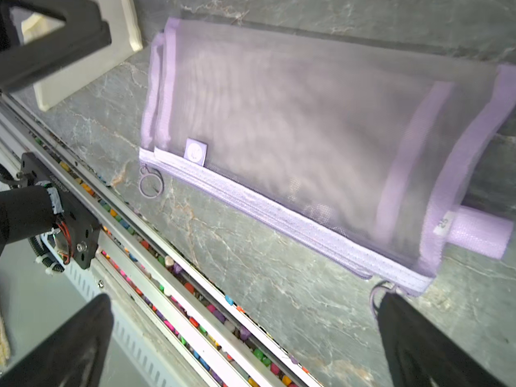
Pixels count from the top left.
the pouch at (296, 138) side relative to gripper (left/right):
right
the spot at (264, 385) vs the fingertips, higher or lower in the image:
lower
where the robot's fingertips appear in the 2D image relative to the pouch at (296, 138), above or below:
below
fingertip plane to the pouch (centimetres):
11.6
